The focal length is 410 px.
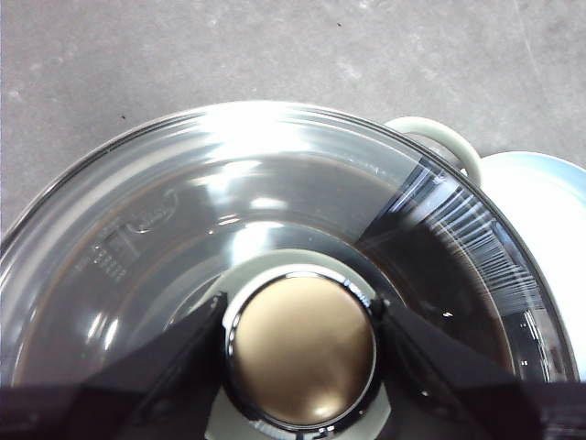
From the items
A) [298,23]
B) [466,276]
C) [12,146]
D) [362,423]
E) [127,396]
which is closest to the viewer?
[127,396]

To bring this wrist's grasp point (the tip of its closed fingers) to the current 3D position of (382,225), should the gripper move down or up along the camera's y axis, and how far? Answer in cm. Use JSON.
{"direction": "up", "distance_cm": 2.4}

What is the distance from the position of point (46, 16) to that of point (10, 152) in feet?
0.47

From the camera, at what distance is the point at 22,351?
0.17 meters

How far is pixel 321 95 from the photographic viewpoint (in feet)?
1.26

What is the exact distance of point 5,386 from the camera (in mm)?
159

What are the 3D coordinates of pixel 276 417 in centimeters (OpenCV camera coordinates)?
(-0.5, 4.7, 9.9)

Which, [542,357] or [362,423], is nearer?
[362,423]

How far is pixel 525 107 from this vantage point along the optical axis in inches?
16.08

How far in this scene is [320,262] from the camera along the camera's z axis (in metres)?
0.15

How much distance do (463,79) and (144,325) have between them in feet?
1.22

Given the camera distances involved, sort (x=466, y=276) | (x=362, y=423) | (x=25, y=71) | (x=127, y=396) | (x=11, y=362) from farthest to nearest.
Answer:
(x=25, y=71) > (x=466, y=276) > (x=11, y=362) > (x=362, y=423) > (x=127, y=396)

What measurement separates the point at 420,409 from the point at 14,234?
16.6 cm

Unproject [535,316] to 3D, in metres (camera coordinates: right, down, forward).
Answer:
(0.104, 0.042, 0.184)

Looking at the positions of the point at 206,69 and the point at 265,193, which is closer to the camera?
the point at 265,193

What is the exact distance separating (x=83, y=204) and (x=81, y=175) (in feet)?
0.04

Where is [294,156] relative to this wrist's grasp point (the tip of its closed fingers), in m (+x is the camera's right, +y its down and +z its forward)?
(-0.003, -0.058, 0.067)

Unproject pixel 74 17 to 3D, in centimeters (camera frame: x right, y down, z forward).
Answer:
(-20.8, -18.7, 38.4)

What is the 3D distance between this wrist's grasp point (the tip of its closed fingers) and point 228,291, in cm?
2.5

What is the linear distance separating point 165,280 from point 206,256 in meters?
0.02

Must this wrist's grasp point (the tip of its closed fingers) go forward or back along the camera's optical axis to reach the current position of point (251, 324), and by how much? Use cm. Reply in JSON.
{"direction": "back", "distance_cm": 2.9}

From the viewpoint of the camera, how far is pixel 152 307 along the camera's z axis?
192 millimetres

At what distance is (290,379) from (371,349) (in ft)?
0.07

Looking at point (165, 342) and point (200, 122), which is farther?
point (200, 122)

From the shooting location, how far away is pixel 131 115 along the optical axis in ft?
1.16

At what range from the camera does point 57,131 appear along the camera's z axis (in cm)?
34.0

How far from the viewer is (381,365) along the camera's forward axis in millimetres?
118
